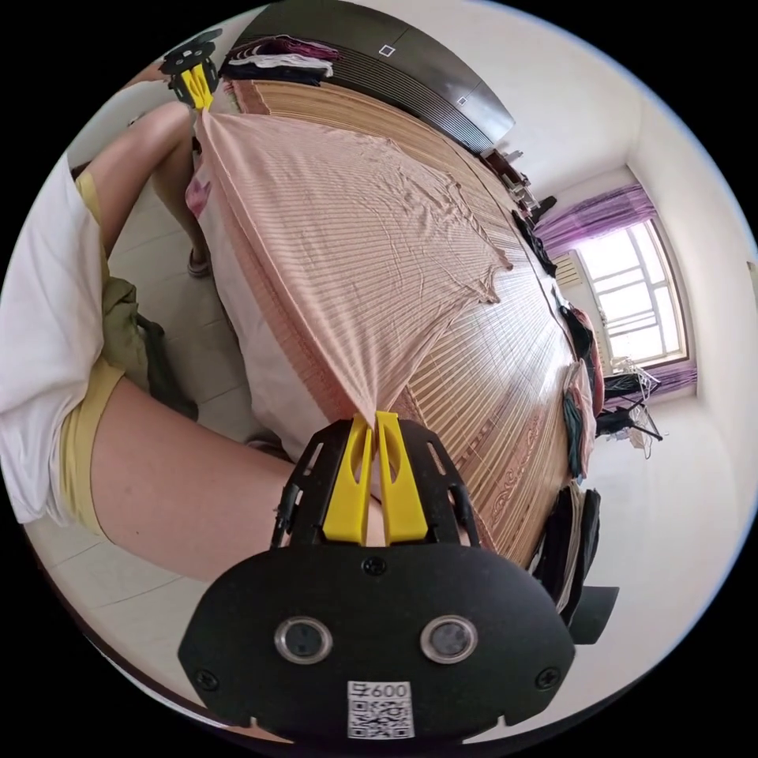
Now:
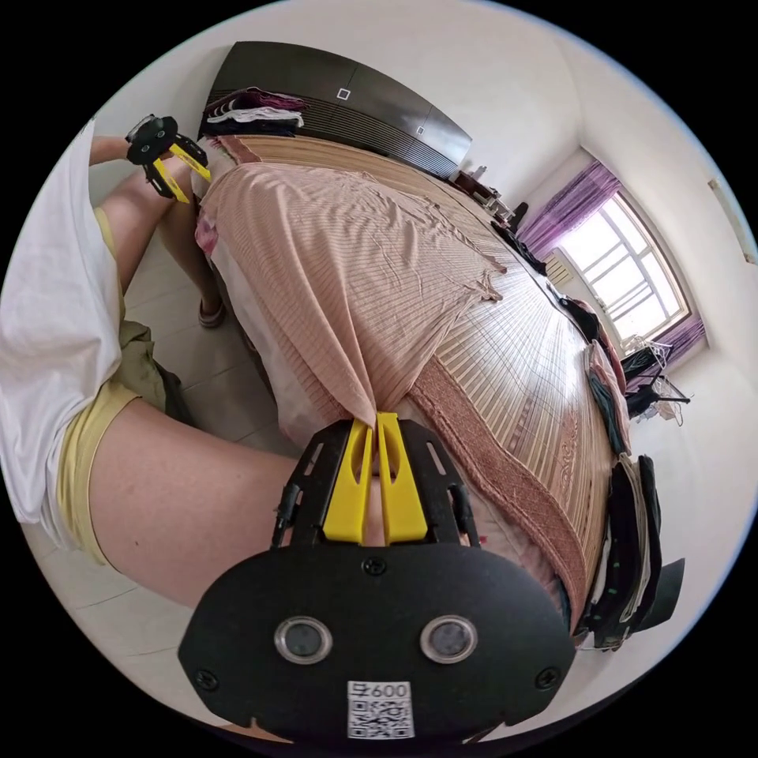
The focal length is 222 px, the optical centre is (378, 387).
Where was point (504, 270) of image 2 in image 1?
[510, 267]
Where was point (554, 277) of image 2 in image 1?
[563, 278]
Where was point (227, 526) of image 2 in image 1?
[220, 520]
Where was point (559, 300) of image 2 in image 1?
[559, 307]
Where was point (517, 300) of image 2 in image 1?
[514, 305]
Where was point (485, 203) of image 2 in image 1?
[511, 187]
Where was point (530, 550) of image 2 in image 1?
hidden
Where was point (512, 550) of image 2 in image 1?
hidden
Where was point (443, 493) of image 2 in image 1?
on the gripper
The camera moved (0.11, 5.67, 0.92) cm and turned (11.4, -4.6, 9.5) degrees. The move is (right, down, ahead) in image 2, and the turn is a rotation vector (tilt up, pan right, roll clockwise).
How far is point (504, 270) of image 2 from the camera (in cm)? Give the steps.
Same point in image 1: (510, 267)
Lens distortion: too large to triangulate
Depth by eye ~ 59.8 cm
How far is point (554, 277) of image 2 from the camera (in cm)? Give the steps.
Same point in image 1: (563, 278)
Lens distortion: too large to triangulate
Depth by eye ~ 288.2 cm
